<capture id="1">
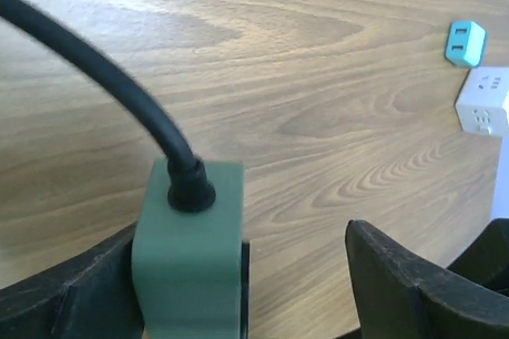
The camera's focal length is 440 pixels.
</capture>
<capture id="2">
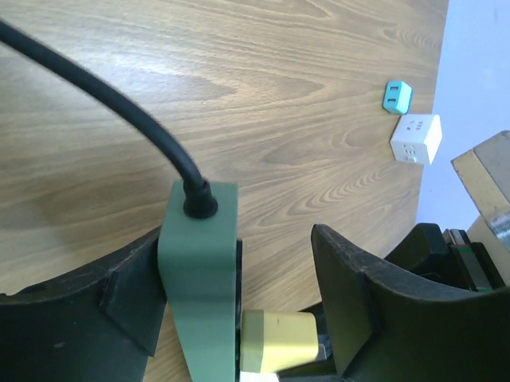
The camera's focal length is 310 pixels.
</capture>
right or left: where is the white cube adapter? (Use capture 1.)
right
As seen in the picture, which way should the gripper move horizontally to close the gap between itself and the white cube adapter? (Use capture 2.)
right
